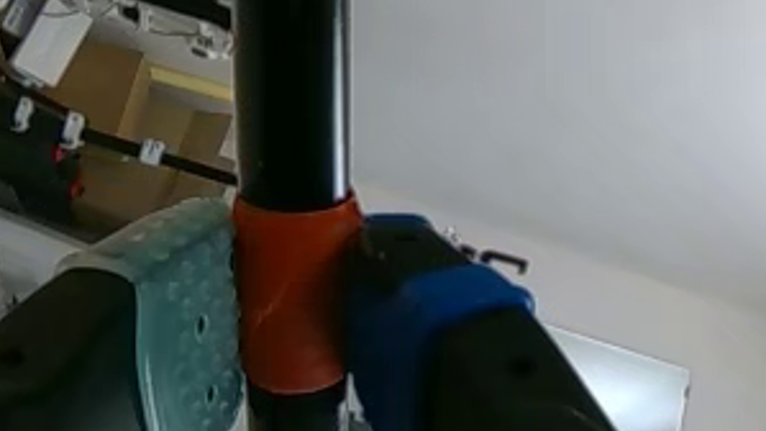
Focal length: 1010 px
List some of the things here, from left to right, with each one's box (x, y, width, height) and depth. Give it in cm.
cardboard box: [46, 41, 105, 98], 220.7 cm
cardboard box: [74, 90, 157, 141], 240.1 cm

